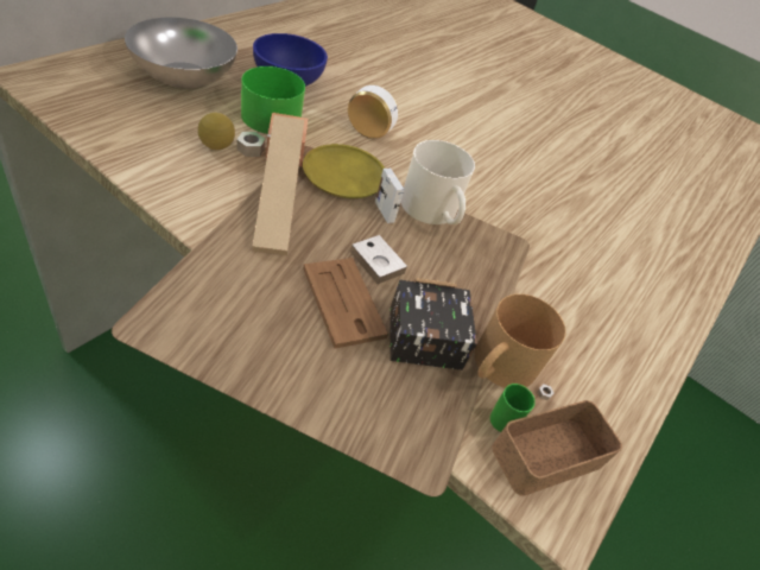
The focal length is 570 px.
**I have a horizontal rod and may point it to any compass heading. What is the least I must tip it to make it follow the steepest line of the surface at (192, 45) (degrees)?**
46

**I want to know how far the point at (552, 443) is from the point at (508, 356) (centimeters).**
11

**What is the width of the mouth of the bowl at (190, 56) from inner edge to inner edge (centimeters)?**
18

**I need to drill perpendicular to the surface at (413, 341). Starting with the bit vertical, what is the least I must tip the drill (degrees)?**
89

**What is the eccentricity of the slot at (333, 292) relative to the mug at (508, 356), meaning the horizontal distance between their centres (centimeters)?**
24

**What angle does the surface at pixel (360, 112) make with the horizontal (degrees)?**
90

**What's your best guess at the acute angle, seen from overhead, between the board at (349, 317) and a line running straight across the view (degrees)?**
69

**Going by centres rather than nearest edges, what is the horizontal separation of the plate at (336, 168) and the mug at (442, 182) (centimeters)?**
14

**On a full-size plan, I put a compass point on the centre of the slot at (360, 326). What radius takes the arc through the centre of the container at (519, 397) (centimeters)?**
20

